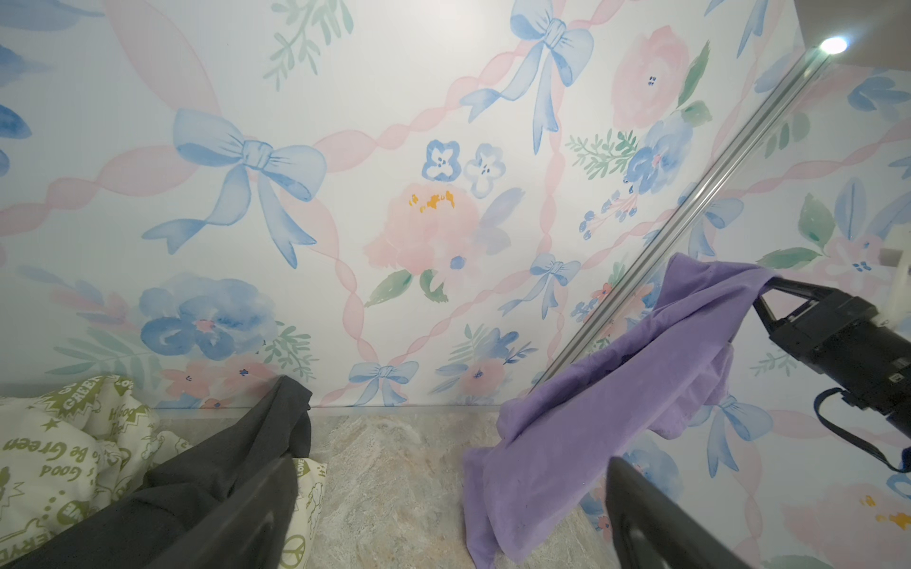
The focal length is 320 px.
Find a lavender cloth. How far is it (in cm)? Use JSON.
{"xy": [580, 417], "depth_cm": 34.6}
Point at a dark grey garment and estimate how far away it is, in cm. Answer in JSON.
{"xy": [128, 534], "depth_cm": 27.4}
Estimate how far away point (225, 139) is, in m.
0.333
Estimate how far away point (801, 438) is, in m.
0.541
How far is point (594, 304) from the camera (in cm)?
81.6
